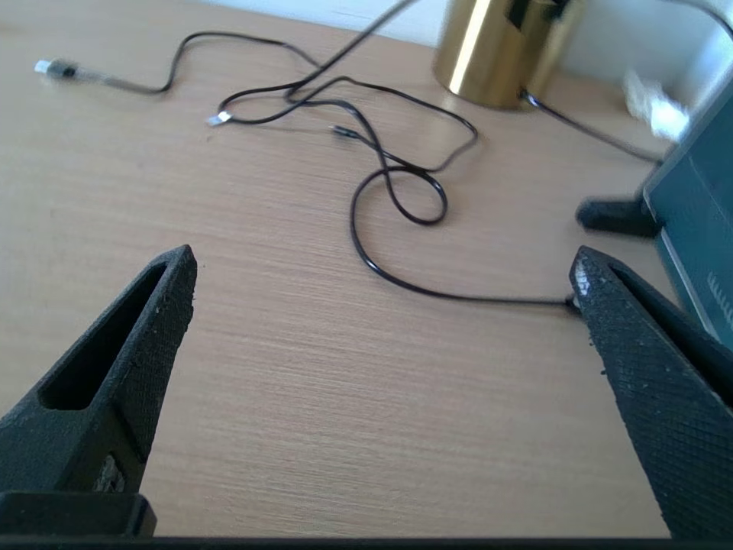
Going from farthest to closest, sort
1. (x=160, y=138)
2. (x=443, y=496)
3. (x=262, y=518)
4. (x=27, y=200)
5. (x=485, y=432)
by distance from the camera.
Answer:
(x=160, y=138) → (x=27, y=200) → (x=485, y=432) → (x=443, y=496) → (x=262, y=518)

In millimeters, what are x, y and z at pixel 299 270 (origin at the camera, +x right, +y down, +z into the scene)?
(-43, -3, 317)

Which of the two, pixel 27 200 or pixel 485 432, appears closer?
pixel 485 432

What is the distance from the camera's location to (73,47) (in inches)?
17.02

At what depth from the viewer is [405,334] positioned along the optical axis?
301mm

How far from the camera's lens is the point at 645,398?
9.2 centimetres

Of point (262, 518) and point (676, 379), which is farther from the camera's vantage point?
point (262, 518)

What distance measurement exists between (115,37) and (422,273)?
377mm

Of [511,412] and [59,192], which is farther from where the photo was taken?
[59,192]

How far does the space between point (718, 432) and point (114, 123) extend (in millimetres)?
417

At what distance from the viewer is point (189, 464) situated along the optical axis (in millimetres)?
227

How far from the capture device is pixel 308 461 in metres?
0.24

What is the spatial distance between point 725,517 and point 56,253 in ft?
1.07

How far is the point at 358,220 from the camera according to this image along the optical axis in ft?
1.17

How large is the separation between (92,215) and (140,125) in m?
0.10

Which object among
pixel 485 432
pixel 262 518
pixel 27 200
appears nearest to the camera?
pixel 262 518

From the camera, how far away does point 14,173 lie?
323 millimetres

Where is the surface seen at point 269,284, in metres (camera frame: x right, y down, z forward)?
(-0.061, 0.006, 0.304)

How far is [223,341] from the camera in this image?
272 mm

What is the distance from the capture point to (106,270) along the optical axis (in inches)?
11.28

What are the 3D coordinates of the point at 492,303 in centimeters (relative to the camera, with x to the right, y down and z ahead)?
(8.3, 1.9, 33.2)

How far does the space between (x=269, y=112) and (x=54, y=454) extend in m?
0.40

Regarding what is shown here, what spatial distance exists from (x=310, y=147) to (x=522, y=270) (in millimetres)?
193
